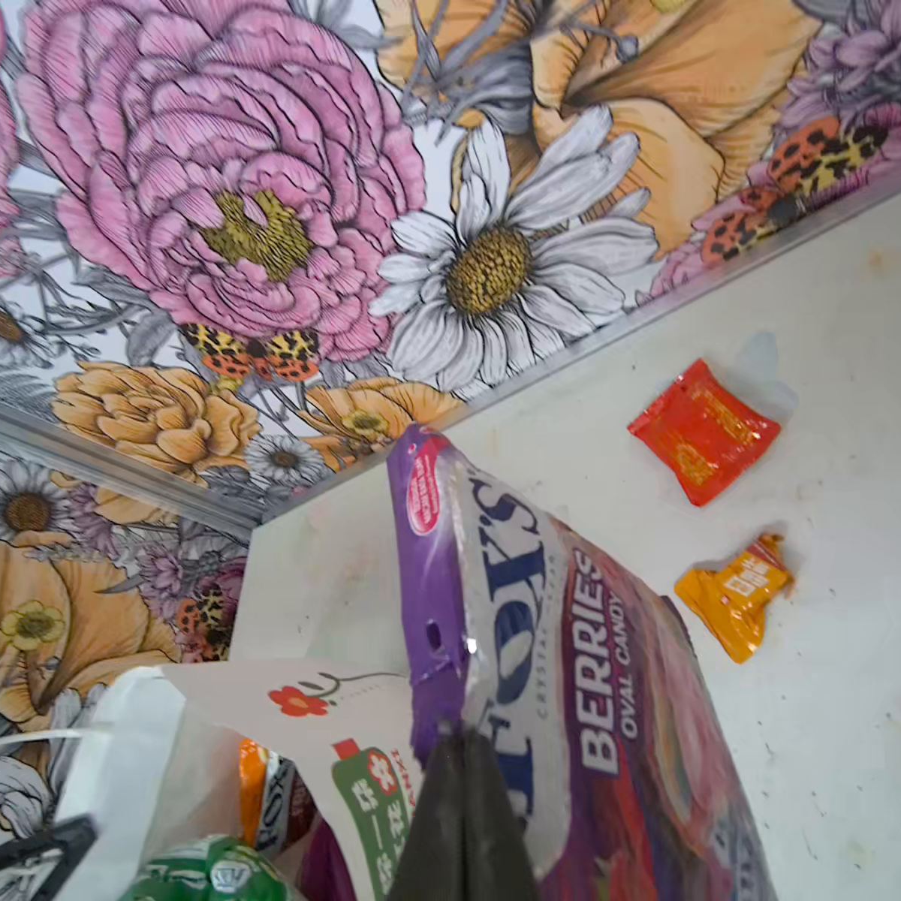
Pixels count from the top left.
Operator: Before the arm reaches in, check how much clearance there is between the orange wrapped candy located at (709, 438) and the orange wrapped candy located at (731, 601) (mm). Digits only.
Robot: 53
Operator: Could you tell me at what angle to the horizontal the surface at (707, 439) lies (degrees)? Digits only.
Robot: 13
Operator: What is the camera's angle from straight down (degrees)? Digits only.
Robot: 50
